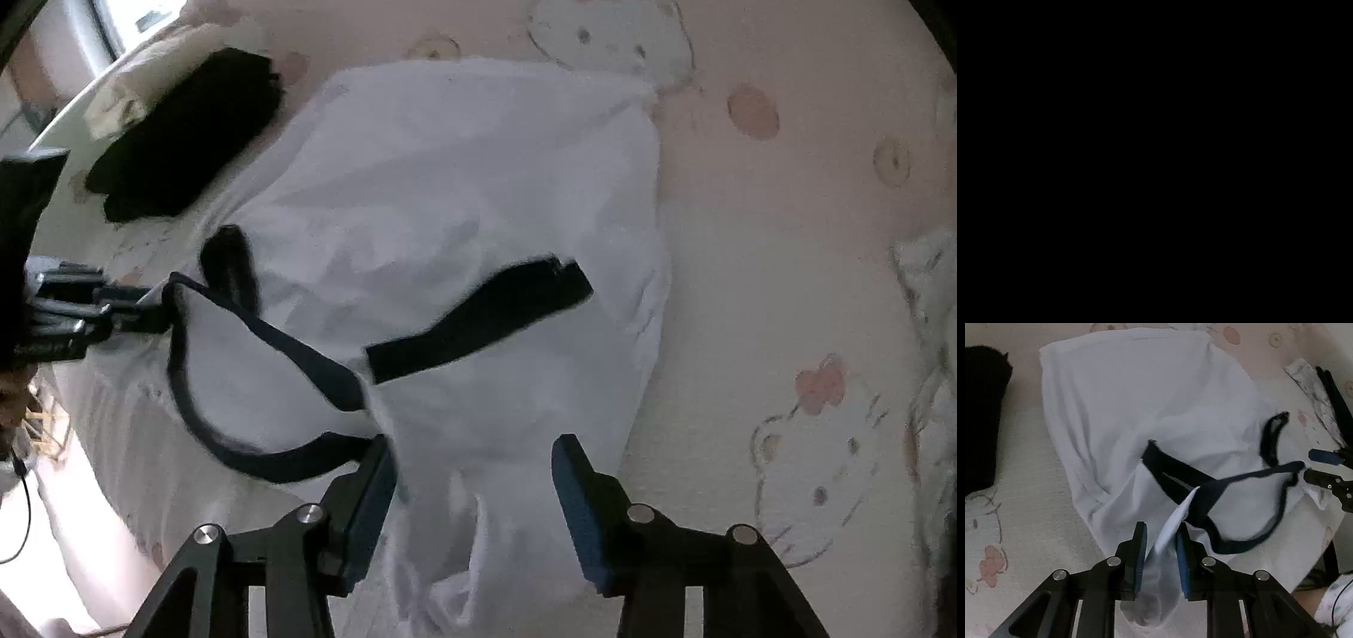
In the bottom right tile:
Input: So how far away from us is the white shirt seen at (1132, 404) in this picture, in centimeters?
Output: 19.4 centimeters.
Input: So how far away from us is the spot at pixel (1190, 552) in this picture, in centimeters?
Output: 8.8 centimeters.
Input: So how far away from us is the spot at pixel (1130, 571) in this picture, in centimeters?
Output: 7.5 centimeters.
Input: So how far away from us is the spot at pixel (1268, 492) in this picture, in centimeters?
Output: 18.4 centimeters.
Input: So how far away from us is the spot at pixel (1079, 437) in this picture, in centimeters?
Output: 17.2 centimeters.
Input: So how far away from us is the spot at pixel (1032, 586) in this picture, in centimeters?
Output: 12.1 centimeters.
